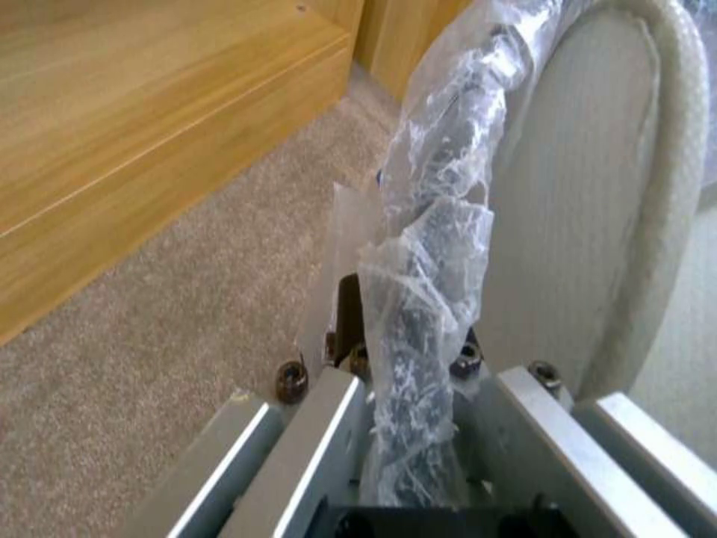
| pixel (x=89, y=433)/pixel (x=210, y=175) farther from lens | pixel (x=210, y=175) |
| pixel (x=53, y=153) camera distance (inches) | 11.9 |
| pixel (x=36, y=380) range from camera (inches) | 12.0 |
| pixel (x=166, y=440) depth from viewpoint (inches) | 12.3 |
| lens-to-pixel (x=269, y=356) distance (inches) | 14.6 |
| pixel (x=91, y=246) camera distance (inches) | 13.1 |
